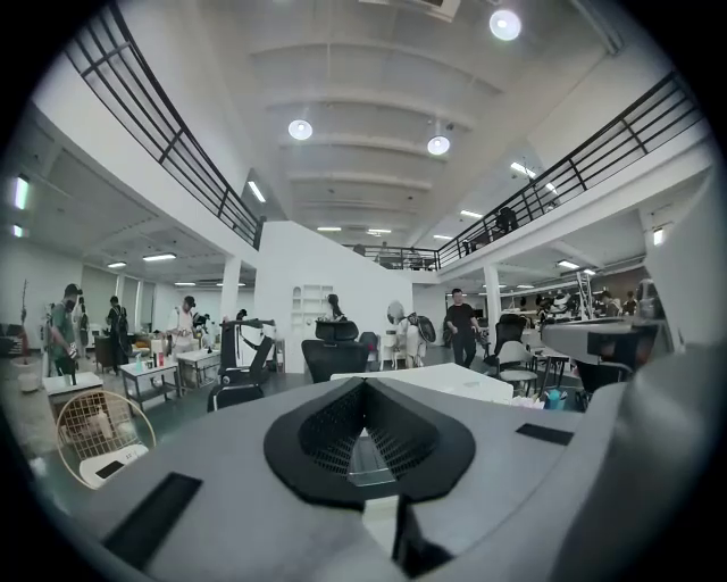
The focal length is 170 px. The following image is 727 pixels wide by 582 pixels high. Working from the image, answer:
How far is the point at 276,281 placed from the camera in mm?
3992

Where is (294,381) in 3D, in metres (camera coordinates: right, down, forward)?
(-1.312, 1.765, 2.938)

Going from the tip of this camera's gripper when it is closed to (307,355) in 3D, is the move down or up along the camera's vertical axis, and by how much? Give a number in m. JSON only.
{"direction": "down", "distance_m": 0.463}

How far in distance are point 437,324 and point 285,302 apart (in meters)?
6.194

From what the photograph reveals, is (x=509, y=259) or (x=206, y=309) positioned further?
(x=206, y=309)

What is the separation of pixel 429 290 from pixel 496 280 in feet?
11.968

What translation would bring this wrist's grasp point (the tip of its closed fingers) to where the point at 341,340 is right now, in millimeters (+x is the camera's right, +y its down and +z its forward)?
(-166, 318, 1109)

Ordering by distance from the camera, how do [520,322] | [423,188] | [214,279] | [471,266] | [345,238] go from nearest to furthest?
[520,322] < [471,266] < [214,279] < [423,188] < [345,238]

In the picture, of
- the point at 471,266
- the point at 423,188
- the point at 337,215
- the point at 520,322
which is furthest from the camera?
the point at 337,215

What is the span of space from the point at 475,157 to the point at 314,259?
5.588 meters

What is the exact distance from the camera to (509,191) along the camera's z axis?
16.021ft

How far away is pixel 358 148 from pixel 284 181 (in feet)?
9.381

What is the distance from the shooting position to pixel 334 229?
884.2cm

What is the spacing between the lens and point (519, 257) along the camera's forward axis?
10.567 feet

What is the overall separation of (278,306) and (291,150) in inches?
195.60

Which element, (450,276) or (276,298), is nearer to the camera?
(276,298)

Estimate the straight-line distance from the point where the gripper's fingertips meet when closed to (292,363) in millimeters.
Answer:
3967

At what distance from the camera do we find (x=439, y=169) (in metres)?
5.261

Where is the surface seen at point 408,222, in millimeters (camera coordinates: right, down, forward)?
(2410, -3599, 8550)

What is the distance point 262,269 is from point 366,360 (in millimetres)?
3969

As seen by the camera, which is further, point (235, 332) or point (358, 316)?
point (358, 316)

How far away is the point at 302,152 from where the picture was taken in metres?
4.563

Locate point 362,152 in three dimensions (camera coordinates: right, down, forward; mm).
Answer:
(1, -4531, 4752)

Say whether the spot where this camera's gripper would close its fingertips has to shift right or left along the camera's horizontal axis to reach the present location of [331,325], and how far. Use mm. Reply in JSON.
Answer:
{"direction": "left", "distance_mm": 238}

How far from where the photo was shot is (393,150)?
465.3 cm

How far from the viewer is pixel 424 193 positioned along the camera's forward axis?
6.491 metres

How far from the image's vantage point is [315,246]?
424.6 cm
